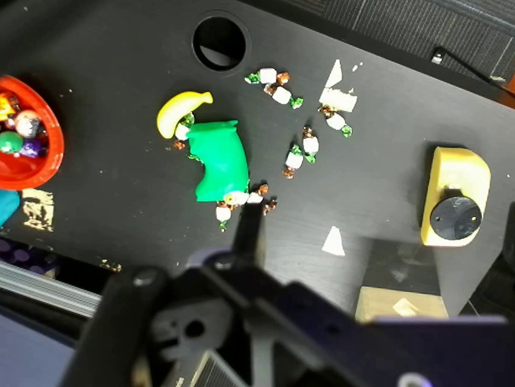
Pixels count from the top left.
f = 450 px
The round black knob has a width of 0.070 m.
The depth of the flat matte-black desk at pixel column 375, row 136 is 0.664 m.
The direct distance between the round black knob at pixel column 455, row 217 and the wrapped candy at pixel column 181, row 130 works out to 0.409 m.
